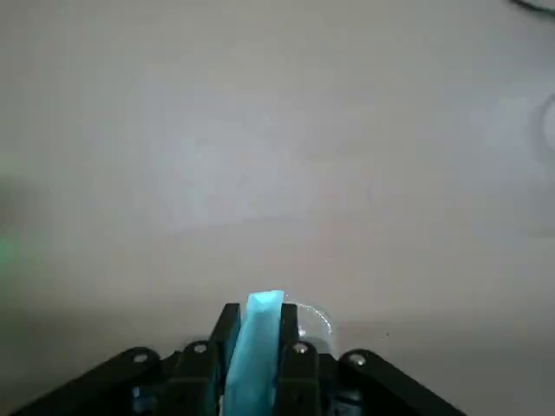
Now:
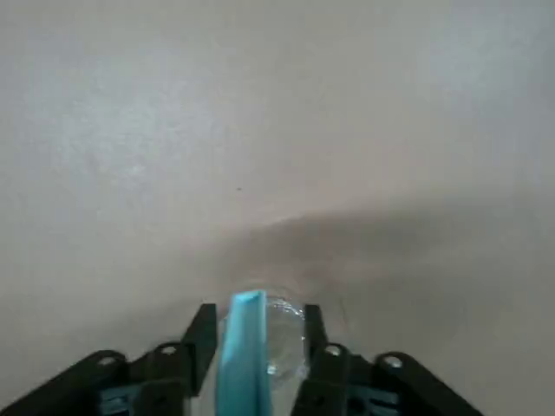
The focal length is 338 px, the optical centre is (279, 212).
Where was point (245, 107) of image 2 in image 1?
[321, 88]
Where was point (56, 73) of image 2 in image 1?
[233, 72]
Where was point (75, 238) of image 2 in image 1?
[229, 150]
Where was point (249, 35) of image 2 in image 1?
[326, 53]
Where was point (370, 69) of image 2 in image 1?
[388, 69]
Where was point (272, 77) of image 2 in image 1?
[336, 73]
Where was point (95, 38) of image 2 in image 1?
[252, 56]
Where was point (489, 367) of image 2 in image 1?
[463, 244]
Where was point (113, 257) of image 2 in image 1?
[247, 161]
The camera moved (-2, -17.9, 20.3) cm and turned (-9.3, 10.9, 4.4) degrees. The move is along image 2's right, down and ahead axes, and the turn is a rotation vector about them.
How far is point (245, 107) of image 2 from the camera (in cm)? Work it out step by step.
Match in image 1: (321, 88)
Lens distortion: small
Corrected for the turn = (321, 88) rotated by (9.3, -10.9, -4.4) degrees = (245, 21)
Shift in y = 21 - 107 = -86 px
Pixels from centre = 21 - 212 = -191 px
Depth = (focal length * move down - pixels from centre * move ahead) / shift = (338 * (-17.9) - (-191) * 20.3) / (-86) = (-6050.2 - (-3877.3)) / (-86) = -2172.9 / (-86) = 25.3 cm
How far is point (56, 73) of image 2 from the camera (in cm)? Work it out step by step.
Match in image 1: (233, 72)
Lens distortion: small
Corrected for the turn = (233, 72) rotated by (9.3, -10.9, -4.4) degrees = (143, 0)
Shift in x = 143 - 56 = 87 px
Pixels from centre = 143 - 279 = -136 px
Depth = (focal length * move right - pixels from centre * move ahead) / shift = (338 * (-2) - (-136) * 20.3) / 87 = (-676 - (-2760.8)) / 87 = 2084.8 / 87 = 24.0 cm
